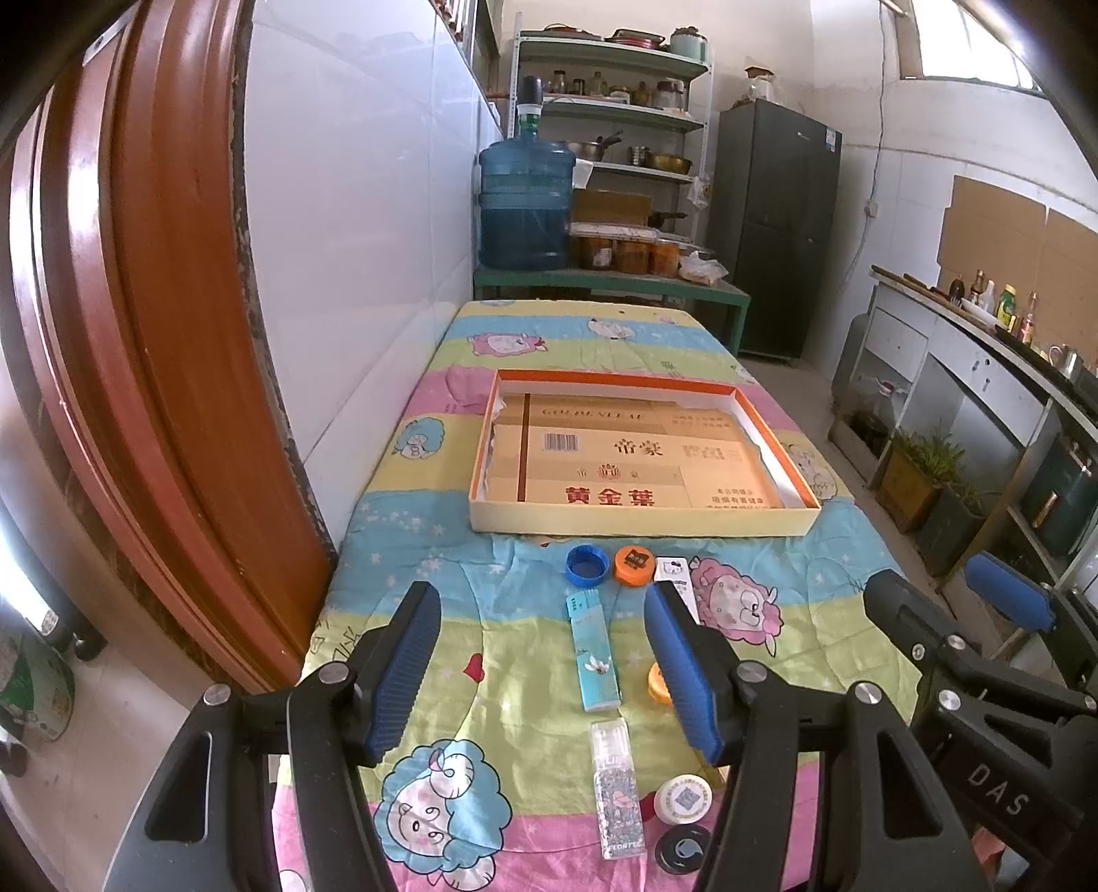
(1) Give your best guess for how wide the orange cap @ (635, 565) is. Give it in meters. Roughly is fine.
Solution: About 0.03 m
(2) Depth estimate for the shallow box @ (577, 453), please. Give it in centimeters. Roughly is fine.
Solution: About 40 cm
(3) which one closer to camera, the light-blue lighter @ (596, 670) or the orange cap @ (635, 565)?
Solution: The light-blue lighter
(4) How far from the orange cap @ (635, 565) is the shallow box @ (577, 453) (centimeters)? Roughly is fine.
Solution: About 14 cm
